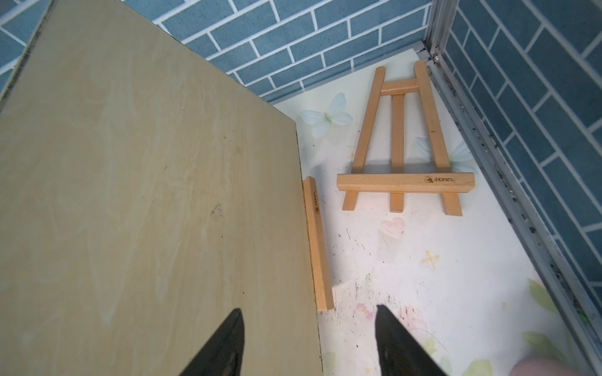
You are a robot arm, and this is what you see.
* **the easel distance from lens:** 304 mm.
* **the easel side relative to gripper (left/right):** Right.
